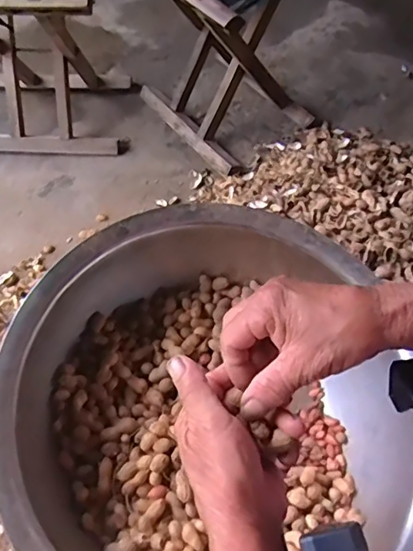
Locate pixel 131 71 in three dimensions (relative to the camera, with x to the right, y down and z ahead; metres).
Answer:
(-0.173, -0.469, 1.133)

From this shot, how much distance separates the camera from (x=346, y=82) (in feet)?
3.518

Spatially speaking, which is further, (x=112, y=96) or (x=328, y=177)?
(x=112, y=96)

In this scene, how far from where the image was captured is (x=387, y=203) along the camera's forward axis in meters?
0.798

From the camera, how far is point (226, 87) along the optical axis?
36.09 inches

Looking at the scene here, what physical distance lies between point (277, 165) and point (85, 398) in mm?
556

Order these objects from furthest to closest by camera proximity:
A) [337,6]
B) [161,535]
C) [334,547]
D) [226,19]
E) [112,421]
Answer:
[337,6]
[226,19]
[112,421]
[161,535]
[334,547]

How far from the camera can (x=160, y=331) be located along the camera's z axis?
0.641 m

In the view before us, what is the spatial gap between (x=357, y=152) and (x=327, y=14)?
0.441 metres

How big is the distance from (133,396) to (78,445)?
82 mm

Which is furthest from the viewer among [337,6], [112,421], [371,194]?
[337,6]

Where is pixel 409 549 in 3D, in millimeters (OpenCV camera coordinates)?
(179, 242, 465)

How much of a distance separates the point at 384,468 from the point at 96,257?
1.309ft

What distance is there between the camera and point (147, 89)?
3.461 ft

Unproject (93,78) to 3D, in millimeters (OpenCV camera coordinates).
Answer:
(-244, -427, 1064)

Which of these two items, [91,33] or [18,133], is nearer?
[18,133]

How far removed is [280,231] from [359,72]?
2.054ft

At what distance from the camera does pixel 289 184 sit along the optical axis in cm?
84.6

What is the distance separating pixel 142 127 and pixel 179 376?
814mm

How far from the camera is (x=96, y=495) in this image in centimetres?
55.5

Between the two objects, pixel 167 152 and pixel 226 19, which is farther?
pixel 167 152

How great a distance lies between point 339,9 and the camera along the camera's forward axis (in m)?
1.143

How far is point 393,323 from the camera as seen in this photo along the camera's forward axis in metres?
0.317
